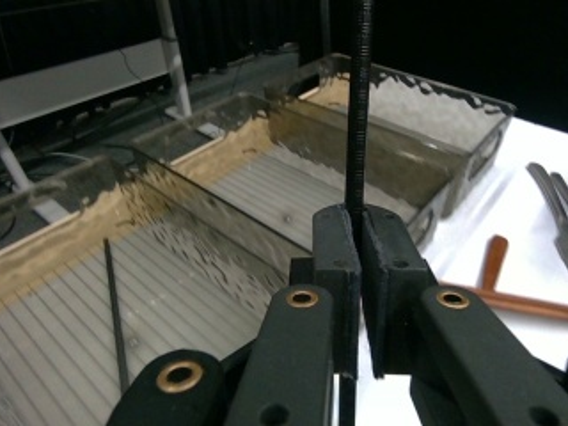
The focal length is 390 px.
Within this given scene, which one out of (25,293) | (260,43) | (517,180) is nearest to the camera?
(25,293)

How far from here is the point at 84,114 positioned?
1.963m

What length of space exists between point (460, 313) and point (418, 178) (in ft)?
1.049

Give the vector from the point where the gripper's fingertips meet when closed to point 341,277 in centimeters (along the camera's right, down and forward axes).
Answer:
(-0.9, 0.5, -3.6)

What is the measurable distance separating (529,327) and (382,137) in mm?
213

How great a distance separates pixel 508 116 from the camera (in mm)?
401

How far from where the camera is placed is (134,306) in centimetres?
32.3

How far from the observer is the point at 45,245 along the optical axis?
0.355 m

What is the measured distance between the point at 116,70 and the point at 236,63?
3.286ft

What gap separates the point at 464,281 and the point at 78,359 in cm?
31.3

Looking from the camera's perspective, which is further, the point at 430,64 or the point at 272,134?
the point at 430,64

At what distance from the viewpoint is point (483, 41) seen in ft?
2.793

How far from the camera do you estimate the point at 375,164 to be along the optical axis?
1.279ft

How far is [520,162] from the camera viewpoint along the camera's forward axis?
460 millimetres

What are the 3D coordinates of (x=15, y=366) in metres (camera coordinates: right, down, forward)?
(-0.189, 0.109, 0.290)

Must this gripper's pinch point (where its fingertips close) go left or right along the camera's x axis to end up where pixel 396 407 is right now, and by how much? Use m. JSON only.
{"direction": "right", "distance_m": 0.056}

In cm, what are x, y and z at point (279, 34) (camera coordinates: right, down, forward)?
(-2.4, -120.6, 261.1)

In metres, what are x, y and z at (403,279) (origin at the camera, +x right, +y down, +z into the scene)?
(0.024, 0.013, 0.075)

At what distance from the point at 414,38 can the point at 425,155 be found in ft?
2.602

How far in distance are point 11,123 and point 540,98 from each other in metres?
1.671

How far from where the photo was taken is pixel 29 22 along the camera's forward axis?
1.545m

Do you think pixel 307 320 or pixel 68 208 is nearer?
pixel 307 320

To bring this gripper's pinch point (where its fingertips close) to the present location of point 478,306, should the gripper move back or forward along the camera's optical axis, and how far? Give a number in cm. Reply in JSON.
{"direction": "back", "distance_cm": 4.7}

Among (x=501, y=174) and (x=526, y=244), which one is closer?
(x=526, y=244)

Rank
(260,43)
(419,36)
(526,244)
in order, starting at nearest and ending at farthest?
1. (526,244)
2. (419,36)
3. (260,43)

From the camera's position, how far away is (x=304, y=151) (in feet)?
1.461

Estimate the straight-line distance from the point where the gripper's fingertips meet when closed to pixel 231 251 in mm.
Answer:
178
